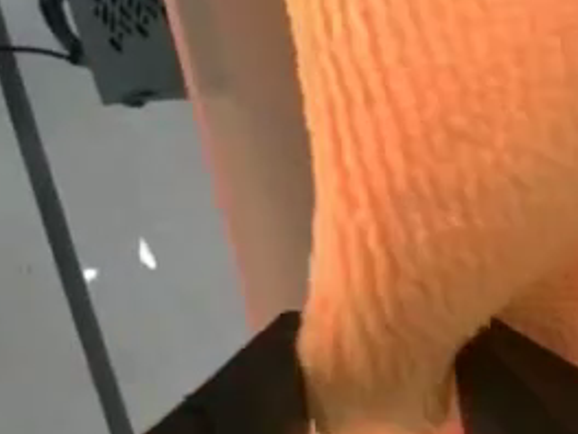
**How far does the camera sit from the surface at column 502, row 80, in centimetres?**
8.6

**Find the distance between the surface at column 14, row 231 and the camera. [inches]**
61.4

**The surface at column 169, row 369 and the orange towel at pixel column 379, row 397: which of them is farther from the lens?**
surface at column 169, row 369

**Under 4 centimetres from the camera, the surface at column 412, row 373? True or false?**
False.

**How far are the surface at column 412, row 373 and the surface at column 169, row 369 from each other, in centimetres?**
135.6

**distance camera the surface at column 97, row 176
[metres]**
1.392

